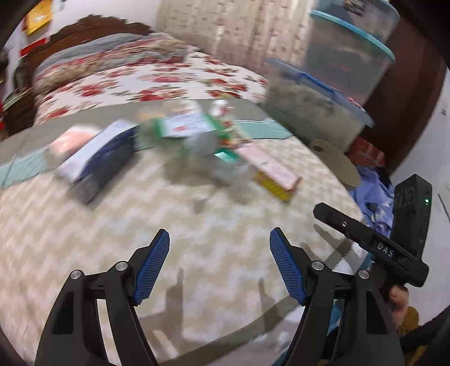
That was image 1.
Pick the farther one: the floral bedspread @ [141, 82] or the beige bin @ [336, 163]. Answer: The floral bedspread, by depth.
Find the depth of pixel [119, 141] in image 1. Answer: 0.188 m.
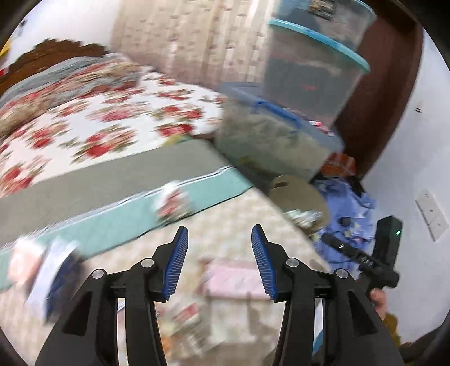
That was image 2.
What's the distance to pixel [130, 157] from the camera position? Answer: Roughly 0.401 m.
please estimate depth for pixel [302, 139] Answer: I'd estimate 0.481 m.
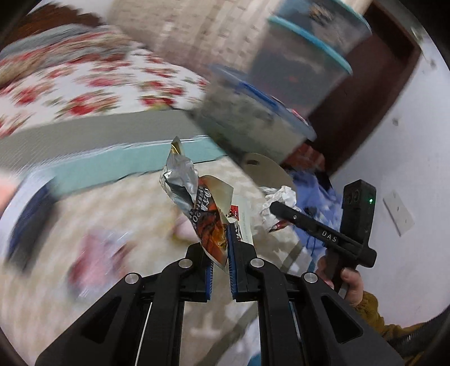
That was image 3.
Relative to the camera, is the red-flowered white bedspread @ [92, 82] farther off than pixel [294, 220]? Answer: Yep
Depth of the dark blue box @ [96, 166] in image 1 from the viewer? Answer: 0.160 m, roughly.
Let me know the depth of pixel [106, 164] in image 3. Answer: Its depth is about 0.253 m.
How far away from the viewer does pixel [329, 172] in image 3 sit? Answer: The camera is 1.222 m from pixel [329, 172] in image 3.
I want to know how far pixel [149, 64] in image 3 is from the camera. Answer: Close to 0.982 m.
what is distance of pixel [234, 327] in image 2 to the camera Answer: That's 0.185 m.
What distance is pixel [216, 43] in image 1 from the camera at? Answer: I'd say 1.194 m.
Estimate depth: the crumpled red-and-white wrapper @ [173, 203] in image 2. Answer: Depth: 0.284 m.
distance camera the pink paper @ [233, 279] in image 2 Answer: Looks like 0.222 m.
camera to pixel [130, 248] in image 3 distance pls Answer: Close to 0.190 m.
